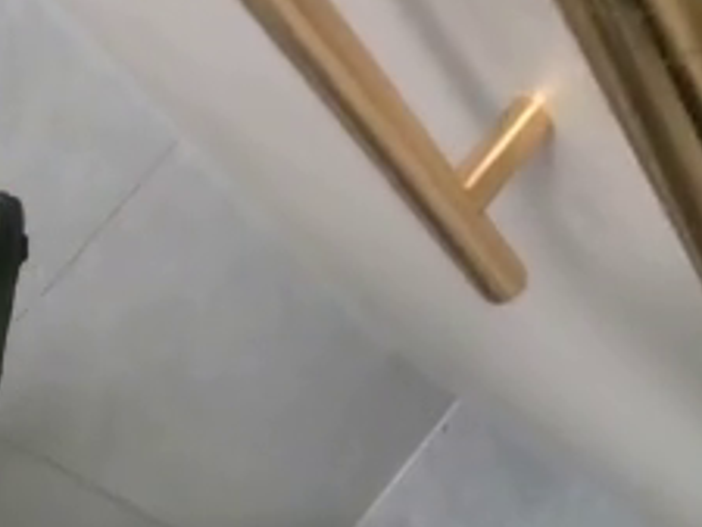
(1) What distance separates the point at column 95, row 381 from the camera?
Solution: 65.0 cm
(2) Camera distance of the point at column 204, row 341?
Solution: 68.3 cm
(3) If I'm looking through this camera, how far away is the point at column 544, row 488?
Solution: 79.4 cm
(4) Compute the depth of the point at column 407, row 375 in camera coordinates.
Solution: 80.8 cm
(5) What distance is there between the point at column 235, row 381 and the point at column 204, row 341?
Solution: 4.5 cm
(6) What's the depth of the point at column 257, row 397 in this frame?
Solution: 72.9 cm
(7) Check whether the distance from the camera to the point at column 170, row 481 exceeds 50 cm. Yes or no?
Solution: yes
